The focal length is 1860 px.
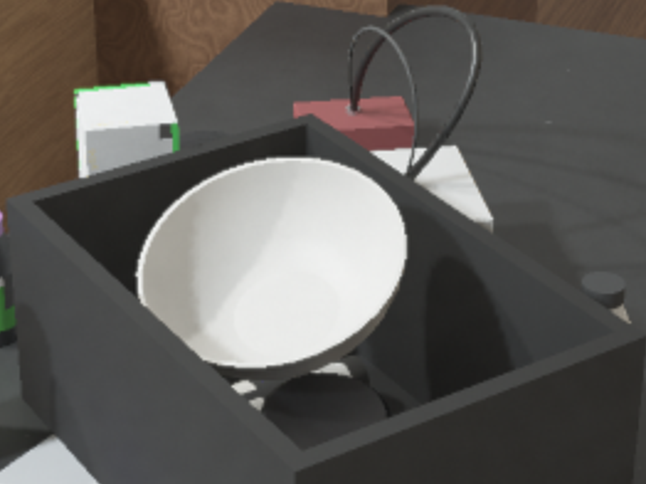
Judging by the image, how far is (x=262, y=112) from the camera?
183.3 centimetres

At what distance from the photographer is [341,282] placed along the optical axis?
4.220 feet

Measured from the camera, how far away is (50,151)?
214.5cm

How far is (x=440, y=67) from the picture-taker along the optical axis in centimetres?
192.8

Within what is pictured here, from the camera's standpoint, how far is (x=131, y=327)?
46.50 inches

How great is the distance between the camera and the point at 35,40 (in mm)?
2060

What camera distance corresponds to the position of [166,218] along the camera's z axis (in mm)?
1277

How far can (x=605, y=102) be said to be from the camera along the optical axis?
6.093 ft

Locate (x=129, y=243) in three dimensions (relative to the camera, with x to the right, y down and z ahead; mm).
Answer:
(-144, 1, 1375)

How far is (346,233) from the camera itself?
4.244 feet
